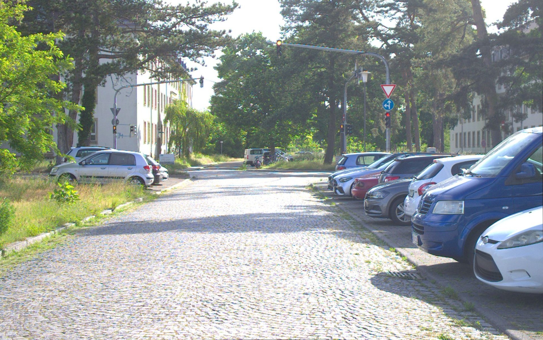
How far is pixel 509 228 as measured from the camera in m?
10.4

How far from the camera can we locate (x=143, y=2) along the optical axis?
58759mm

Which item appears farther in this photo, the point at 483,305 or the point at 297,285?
the point at 297,285

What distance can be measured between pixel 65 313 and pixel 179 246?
6.09m

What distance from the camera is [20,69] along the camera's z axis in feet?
109

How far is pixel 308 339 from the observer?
8.07 meters

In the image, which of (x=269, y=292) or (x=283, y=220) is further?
(x=283, y=220)

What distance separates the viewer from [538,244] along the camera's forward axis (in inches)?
389

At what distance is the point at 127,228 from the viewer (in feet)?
62.0

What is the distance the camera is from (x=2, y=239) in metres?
14.8

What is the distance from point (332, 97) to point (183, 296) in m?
67.8

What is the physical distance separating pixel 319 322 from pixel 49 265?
5.55 metres

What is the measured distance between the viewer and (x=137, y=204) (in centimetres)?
2761

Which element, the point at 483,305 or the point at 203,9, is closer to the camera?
the point at 483,305

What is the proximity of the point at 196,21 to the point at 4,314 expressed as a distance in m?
47.3

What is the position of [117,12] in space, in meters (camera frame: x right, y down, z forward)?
(-8.22, -8.25, 52.33)

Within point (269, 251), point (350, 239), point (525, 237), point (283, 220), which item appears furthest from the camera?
point (283, 220)

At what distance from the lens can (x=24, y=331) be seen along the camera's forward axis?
8343 mm

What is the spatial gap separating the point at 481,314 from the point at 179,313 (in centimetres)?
304

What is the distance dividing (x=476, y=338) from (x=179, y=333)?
2.58 meters

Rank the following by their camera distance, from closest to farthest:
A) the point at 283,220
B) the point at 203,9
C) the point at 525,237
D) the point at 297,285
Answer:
the point at 525,237 < the point at 297,285 < the point at 283,220 < the point at 203,9

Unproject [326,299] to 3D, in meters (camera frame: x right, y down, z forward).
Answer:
(0.60, 1.39, 10.22)

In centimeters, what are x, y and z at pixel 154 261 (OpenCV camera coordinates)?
(-157, 128, 1319)
